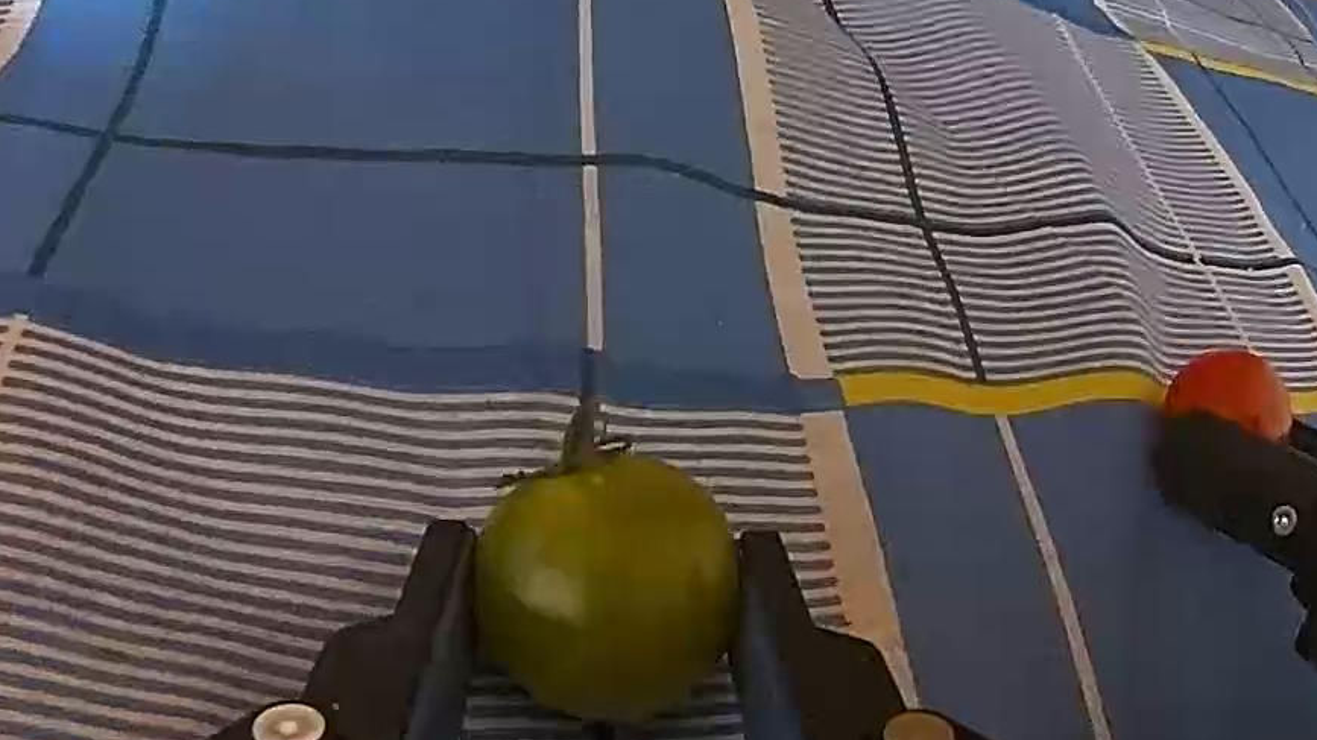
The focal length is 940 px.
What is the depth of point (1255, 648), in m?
0.133
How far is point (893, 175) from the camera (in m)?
0.203
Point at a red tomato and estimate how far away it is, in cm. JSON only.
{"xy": [1231, 392], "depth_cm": 15.0}
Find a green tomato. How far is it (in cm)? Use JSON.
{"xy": [606, 582], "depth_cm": 9.9}
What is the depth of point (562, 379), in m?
0.149
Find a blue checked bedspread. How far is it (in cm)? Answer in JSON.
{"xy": [363, 101], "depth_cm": 18.1}
